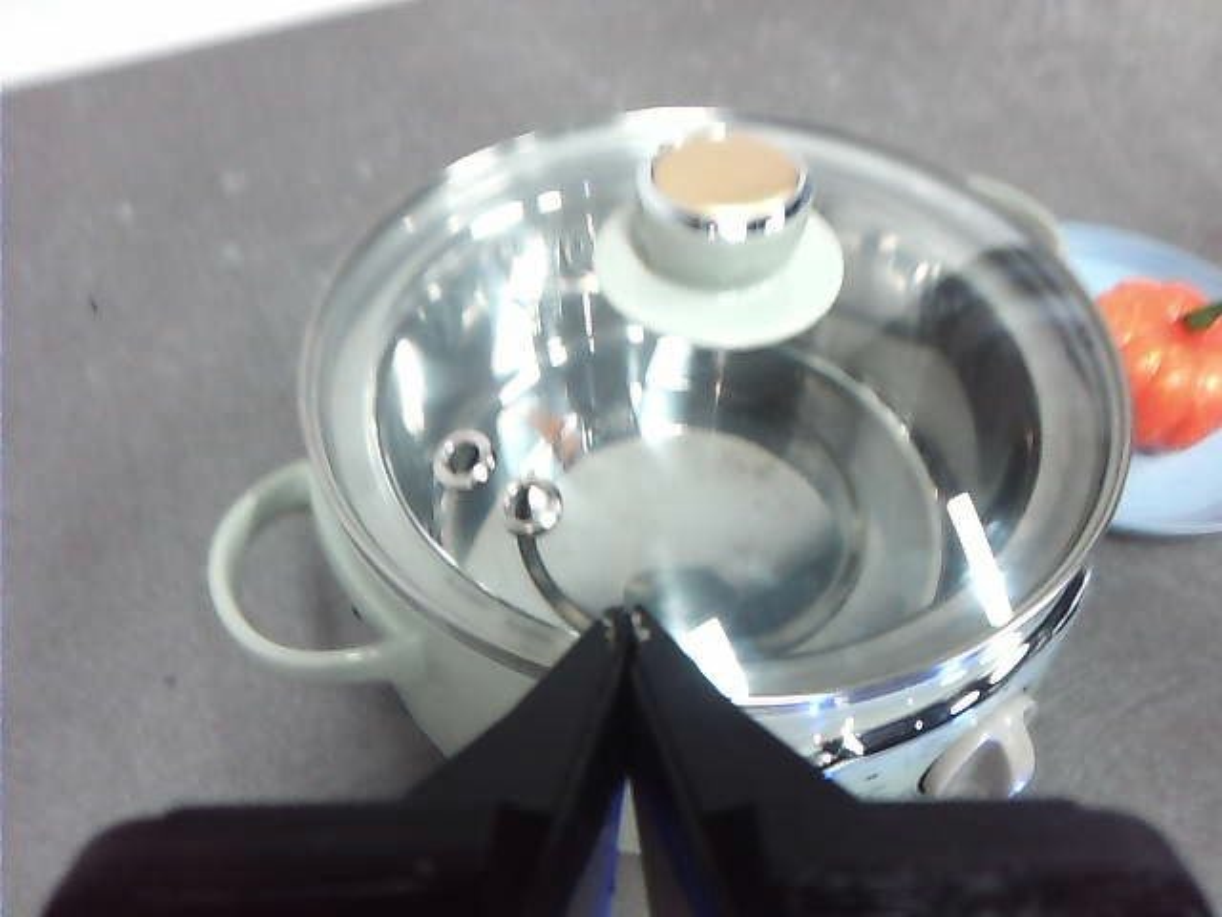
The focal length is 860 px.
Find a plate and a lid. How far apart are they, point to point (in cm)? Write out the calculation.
Plate: at (1173, 488), depth ≈ 39.5 cm
Lid: at (850, 491), depth ≈ 31.5 cm
Difference in the image plane ≈ 16.7 cm
Depth difference = 39.5 - 31.5 = 8.0 cm
Distance = sqrt(difference in the image plane^2 + depth difference^2) = sqrt(16.7^2 + 8.0^2) = 18.5 cm
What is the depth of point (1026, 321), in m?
0.28
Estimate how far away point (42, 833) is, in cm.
31.3
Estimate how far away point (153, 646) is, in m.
0.36
